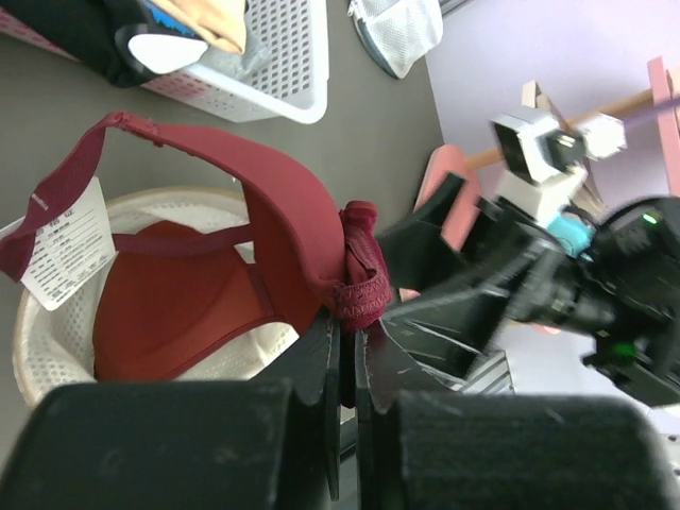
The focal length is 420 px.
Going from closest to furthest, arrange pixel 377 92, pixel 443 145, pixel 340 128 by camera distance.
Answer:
pixel 340 128, pixel 377 92, pixel 443 145

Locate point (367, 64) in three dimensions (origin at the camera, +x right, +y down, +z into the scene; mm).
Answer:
(36, -318, 686)

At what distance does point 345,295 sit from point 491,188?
80.3 centimetres

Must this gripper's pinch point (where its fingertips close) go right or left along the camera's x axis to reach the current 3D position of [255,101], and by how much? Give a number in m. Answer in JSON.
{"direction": "left", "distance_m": 0.079}

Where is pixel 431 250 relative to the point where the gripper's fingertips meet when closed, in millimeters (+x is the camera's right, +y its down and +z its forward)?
(68, -24, 180)

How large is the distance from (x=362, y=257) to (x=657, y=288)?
230 mm

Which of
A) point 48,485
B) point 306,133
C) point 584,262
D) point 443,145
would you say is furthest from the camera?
point 443,145

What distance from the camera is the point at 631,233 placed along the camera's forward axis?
0.267 meters

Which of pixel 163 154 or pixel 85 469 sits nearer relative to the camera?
pixel 85 469

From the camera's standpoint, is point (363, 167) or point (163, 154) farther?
point (363, 167)

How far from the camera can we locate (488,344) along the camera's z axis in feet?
0.820

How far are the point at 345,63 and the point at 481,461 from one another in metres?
0.690

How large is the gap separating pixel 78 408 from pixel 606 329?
35.0 cm

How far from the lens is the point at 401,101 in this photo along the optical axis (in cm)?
74.2

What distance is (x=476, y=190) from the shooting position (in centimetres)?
82.9

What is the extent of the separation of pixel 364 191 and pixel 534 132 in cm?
37.8

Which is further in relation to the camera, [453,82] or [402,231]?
[453,82]

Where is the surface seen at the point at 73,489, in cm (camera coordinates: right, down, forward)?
(-1.9, 1.7, 2.9)

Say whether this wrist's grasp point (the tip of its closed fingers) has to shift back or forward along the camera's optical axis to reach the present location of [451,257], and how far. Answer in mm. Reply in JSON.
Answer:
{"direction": "forward", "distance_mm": 170}

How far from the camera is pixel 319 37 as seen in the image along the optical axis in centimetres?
43.8

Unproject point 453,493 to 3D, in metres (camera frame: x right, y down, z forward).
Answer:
(0.008, 0.017, 0.029)

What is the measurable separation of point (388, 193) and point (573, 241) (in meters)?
0.285

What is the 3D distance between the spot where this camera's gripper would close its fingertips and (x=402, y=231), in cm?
17.9

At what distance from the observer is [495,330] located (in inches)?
9.72

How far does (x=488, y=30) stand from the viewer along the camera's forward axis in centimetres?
81.2

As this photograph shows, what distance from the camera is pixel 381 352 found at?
0.095 m

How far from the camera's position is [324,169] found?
562 mm
